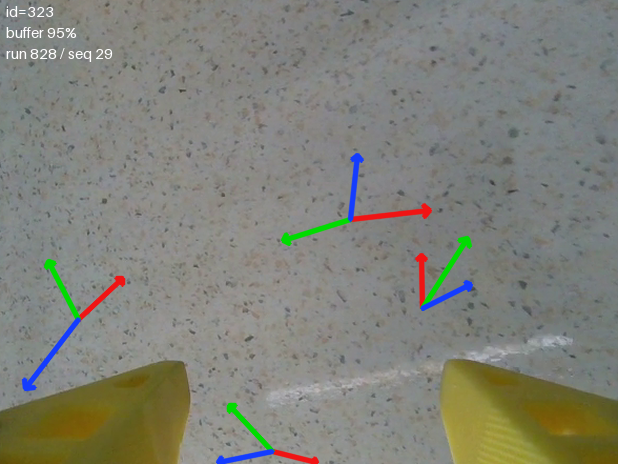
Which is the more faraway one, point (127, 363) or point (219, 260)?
Point (127, 363), by depth.
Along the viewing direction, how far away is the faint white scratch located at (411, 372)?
Depth: 17.9 centimetres.
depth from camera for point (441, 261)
Around 16.7 centimetres.
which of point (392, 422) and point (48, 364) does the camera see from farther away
Point (48, 364), it's more distant.
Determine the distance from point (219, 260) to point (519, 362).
Close to 14.0 centimetres.
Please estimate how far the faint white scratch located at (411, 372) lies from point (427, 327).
approx 2.2 centimetres
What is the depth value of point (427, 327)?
About 17.3 centimetres.
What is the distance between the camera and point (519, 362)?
The depth is 16.2 centimetres.
